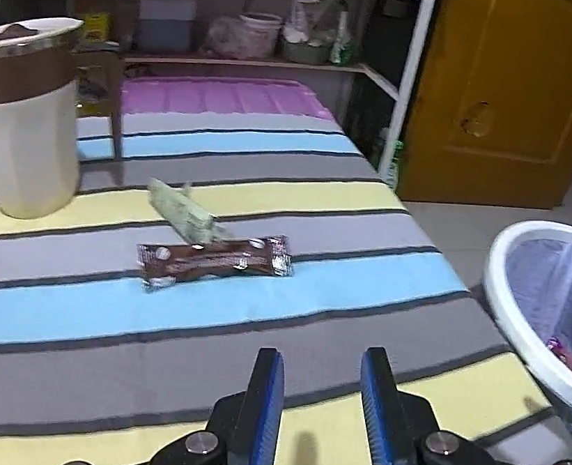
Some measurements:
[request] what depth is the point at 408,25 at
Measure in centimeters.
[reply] 108.9 cm.
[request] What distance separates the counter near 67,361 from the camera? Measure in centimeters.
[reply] 19.7 cm.
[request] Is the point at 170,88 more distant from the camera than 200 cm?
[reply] No.
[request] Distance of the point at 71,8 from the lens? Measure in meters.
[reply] 0.950 m.
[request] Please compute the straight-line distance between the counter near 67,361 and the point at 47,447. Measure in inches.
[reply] 2.0 in.
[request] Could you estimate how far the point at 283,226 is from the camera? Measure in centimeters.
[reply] 31.7 cm.
